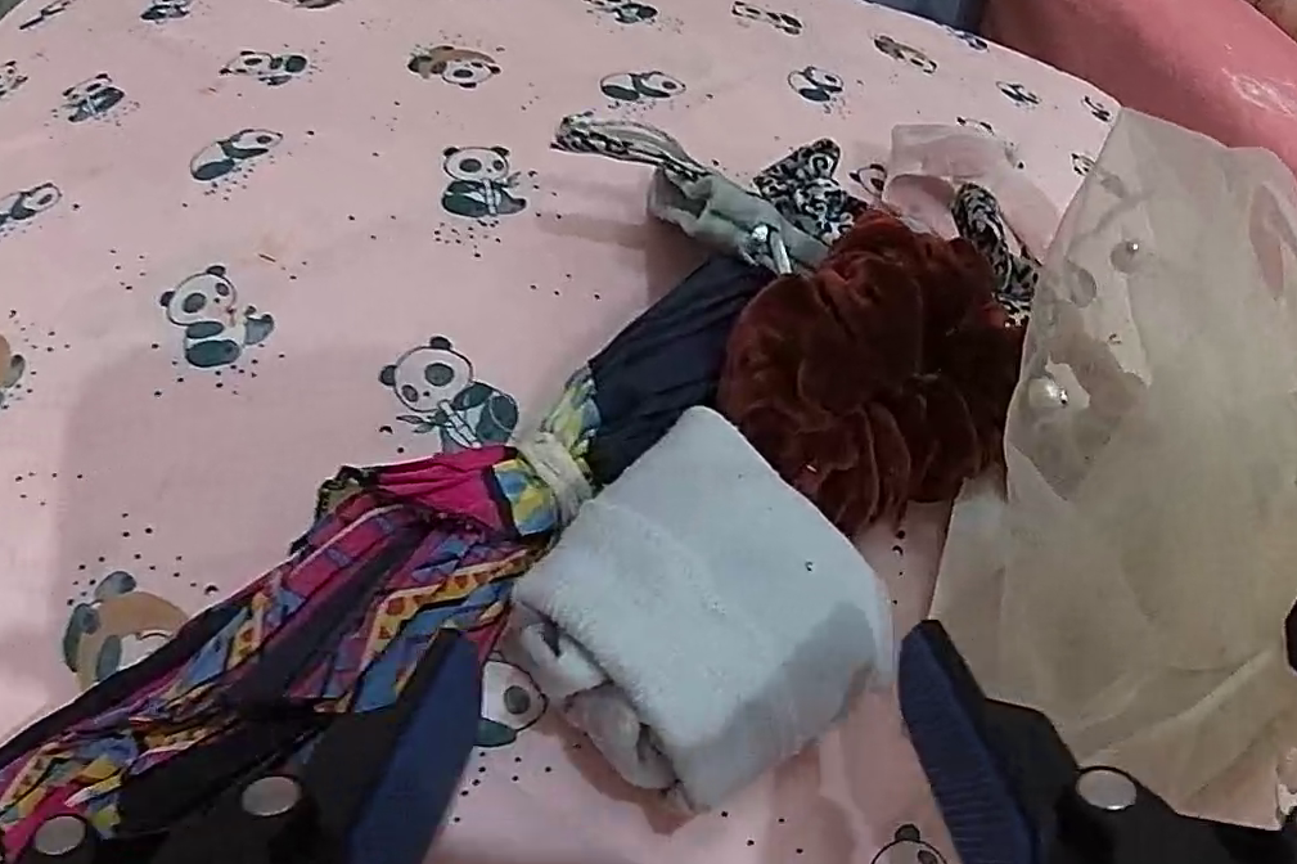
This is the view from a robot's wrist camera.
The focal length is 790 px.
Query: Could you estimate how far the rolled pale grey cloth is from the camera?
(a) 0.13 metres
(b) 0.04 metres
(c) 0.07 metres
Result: a
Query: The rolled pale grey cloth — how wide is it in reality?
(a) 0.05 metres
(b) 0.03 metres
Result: a
